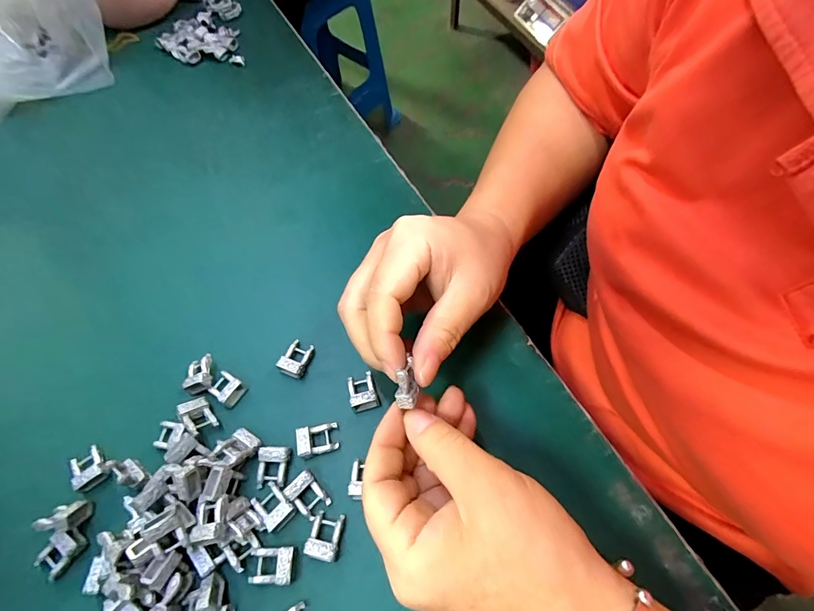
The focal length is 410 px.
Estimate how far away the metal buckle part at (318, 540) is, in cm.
22.1
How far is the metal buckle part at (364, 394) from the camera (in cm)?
25.8
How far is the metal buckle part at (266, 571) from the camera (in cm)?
21.6
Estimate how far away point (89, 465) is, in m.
0.238
